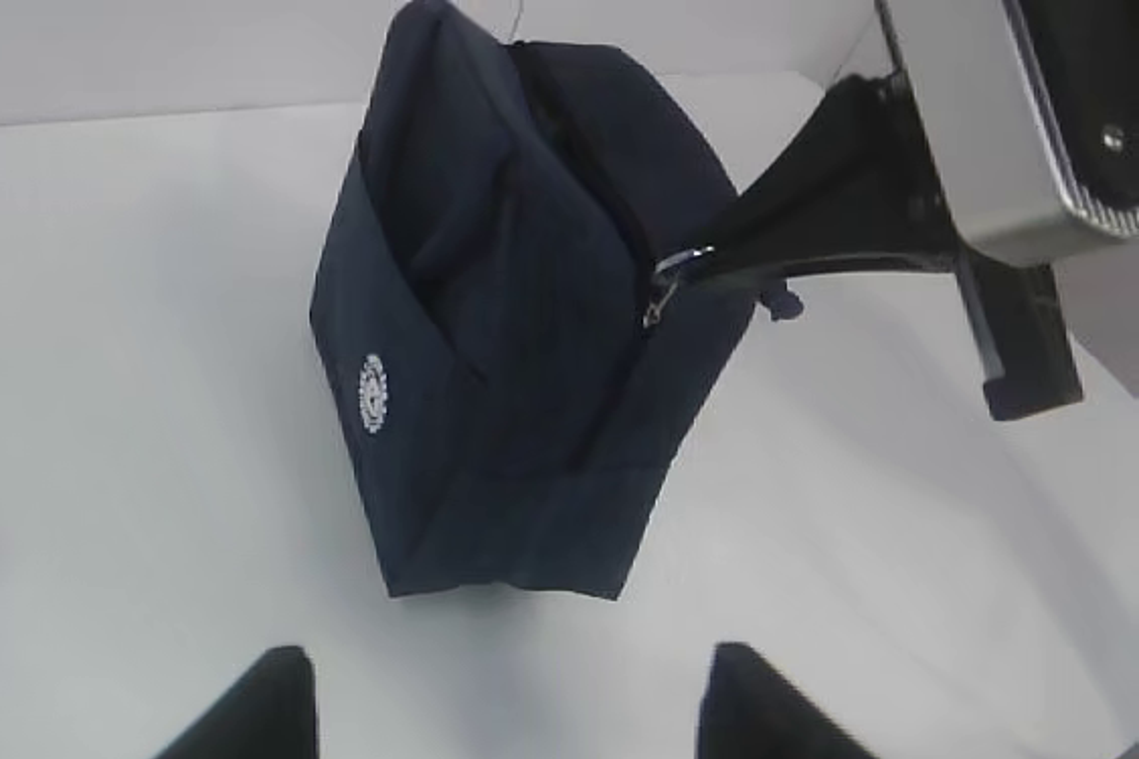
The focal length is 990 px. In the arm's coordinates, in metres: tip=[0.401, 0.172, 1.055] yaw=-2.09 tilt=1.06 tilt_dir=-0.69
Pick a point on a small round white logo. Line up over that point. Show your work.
Small round white logo: pixel (375, 391)
Spot straight below the gripper: below the image
Gap right in the image: about 0.008 m
Gap up in the image: about 0.232 m
Image right, in the arm's axes = (cos(yaw), sin(yaw)) = (cos(-2.09), sin(-2.09)) = (-0.496, -0.868)
Image up, in the arm's axes = (-sin(yaw), cos(yaw)) = (0.868, -0.496)
Move = gap right * image right + gap up * image up = 0.008 * (-0.496, -0.868) + 0.232 * (0.868, -0.496) = (0.197, -0.122) m
Target = tip + move = (0.401, 0.172) + (0.197, -0.122) = (0.598, 0.050) m
Distance to move = sqrt(0.197^2 + (-0.122)^2) = 0.232 m
Lined up to begin with (within 0.02 m)? 0.232 >= 0.02, so no
